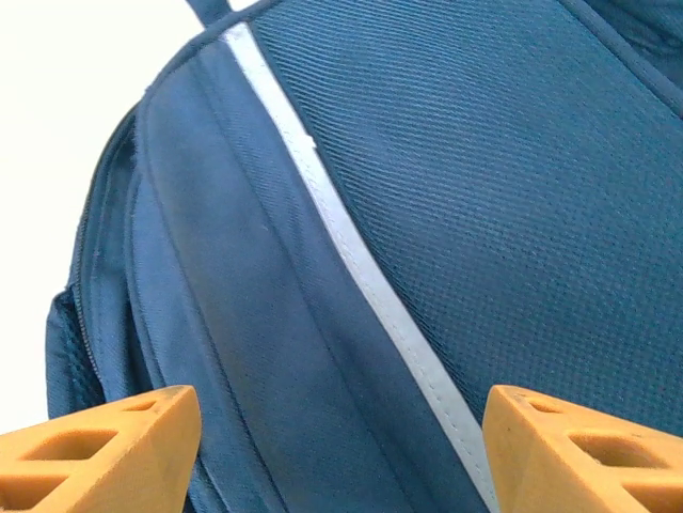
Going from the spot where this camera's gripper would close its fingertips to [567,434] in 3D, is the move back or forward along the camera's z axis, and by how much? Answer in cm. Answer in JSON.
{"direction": "back", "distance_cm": 2.4}

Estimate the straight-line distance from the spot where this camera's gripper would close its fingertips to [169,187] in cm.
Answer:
9.9

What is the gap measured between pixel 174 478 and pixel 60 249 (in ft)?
0.71

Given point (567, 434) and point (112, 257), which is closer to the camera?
point (567, 434)

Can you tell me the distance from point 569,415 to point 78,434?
88 mm

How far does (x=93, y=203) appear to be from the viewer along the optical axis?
0.17m

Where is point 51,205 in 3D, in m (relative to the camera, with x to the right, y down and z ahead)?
(-0.179, -0.030, 0.253)

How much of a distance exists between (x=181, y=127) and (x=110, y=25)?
0.656 ft

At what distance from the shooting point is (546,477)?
68mm

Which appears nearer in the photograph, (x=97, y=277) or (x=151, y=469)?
(x=151, y=469)

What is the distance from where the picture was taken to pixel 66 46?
282 millimetres

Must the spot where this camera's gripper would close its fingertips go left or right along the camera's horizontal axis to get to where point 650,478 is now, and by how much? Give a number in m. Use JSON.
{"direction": "right", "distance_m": 0.043}

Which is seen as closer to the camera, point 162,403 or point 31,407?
point 162,403

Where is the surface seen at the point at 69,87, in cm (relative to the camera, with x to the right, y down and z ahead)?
(-18.1, -11.1, 27.3)

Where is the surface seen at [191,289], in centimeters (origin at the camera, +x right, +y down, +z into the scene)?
(-5.0, 1.1, 13.7)

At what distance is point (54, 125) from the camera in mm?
267

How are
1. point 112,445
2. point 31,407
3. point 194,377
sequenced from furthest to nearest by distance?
point 31,407
point 194,377
point 112,445

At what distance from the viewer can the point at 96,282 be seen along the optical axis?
0.16 meters

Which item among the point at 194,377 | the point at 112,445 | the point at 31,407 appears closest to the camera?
the point at 112,445

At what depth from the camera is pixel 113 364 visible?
14.8 centimetres

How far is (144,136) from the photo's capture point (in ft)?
0.49

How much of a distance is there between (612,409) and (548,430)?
0.171ft

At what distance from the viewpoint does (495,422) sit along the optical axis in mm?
89

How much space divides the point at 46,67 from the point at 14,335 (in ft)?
0.58

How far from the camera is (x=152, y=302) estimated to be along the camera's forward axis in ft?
0.48

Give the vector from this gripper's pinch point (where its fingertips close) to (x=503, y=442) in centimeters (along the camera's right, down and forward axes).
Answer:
(3.2, 0.3, -0.9)

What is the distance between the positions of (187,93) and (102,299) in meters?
0.08
